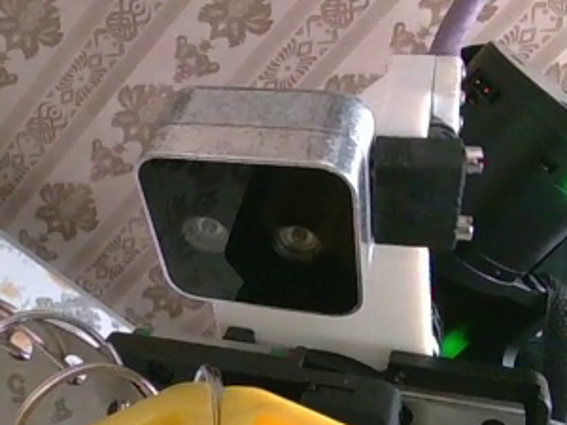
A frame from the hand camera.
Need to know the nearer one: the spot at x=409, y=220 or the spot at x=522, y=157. It's the spot at x=409, y=220.
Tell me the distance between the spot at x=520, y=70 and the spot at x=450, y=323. I get 88 millimetres.
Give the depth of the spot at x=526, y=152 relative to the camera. The camera is 215 millimetres from the spot at x=526, y=152.
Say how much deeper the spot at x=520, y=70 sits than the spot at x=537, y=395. Around 47 millimetres deeper.
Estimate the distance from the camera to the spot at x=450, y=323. Estimated at 256 millimetres.
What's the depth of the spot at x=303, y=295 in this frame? 157 millimetres, roughly.
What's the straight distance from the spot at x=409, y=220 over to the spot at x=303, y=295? Looks like 28 millimetres.
